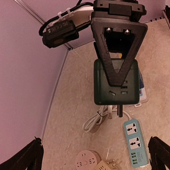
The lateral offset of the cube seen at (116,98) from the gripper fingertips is 2.6 centimetres right.
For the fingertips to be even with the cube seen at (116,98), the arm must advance 5.9 centimetres.
